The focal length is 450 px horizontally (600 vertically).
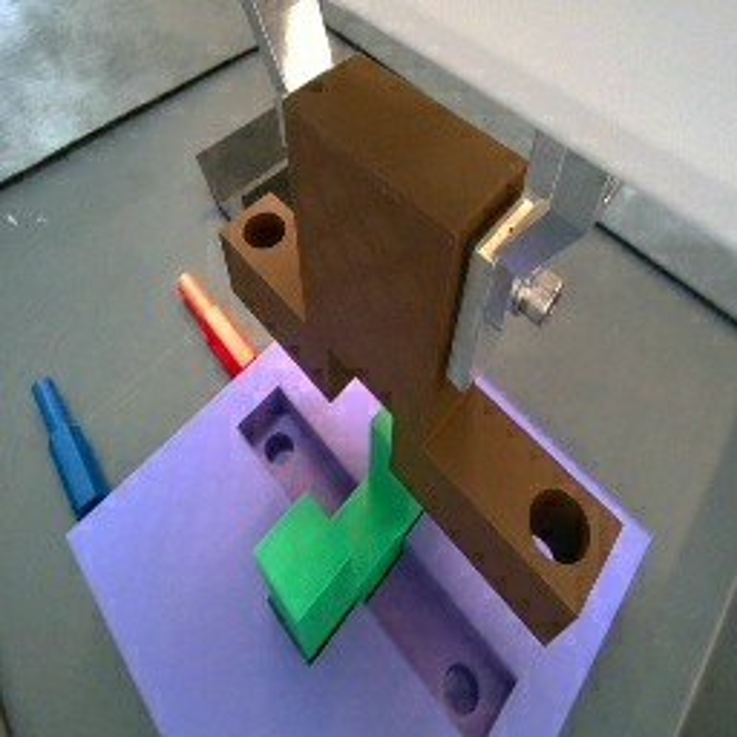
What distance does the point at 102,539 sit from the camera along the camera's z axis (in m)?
0.244

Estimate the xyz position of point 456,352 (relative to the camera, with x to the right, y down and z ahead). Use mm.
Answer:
(28, -4, 130)

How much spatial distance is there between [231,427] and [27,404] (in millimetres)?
192

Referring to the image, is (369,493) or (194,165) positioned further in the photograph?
(194,165)

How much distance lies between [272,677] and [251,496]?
7.3cm

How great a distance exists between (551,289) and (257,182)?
33.6cm

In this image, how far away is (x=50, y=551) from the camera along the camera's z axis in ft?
0.971

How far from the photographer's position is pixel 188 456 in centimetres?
26.8

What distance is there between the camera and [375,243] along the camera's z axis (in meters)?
0.126

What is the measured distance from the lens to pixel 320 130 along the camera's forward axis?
123 mm

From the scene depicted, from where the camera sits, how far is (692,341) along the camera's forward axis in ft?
1.250

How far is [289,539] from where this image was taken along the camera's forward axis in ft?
0.625

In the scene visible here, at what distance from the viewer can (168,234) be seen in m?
0.433

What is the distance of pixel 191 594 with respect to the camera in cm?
23.3

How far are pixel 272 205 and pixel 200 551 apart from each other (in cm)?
14.3

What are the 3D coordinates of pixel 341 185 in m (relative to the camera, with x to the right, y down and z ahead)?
(-0.005, -0.039, 0.126)

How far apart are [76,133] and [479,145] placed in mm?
523

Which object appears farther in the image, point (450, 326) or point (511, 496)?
point (511, 496)

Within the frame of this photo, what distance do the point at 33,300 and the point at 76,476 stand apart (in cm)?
16.9

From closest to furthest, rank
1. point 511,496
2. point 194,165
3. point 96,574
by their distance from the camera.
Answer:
1. point 511,496
2. point 96,574
3. point 194,165

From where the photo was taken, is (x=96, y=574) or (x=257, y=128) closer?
(x=96, y=574)

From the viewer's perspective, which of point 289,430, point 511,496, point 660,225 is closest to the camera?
point 511,496

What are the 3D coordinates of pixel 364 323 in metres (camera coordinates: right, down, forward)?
(0.001, -0.012, 0.149)
